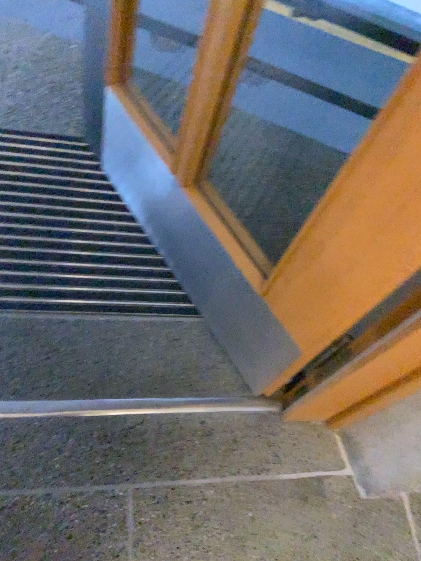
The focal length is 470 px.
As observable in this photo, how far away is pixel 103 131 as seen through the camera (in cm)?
144

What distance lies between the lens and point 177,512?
104 cm

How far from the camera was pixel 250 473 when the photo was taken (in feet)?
3.68

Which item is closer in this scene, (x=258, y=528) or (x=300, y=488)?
(x=258, y=528)

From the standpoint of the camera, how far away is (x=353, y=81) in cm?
349

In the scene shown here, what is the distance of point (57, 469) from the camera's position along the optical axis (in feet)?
3.40

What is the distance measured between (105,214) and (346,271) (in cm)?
84

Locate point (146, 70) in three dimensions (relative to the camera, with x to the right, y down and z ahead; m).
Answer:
(-0.24, -0.78, 1.79)

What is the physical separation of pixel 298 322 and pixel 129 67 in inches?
32.3

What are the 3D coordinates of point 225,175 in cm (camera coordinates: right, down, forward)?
(6, -35, 162)

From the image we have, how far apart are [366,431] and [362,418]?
0.10 feet

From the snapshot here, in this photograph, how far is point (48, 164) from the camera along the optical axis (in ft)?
4.74

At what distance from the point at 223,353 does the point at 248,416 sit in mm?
173

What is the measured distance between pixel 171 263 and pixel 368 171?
0.74m

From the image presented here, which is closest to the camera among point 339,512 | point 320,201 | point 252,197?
point 320,201

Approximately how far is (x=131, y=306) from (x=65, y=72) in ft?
3.13

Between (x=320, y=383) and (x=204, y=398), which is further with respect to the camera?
(x=204, y=398)

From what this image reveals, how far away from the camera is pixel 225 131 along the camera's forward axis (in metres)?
1.73

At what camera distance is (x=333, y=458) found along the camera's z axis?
1.18m

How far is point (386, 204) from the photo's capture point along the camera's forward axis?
66 cm

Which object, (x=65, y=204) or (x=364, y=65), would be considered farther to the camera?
(x=364, y=65)

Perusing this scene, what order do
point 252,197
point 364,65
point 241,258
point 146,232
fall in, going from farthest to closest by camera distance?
point 364,65
point 252,197
point 146,232
point 241,258

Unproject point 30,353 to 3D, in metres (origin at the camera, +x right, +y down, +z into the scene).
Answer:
(-0.44, 0.19, 1.15)
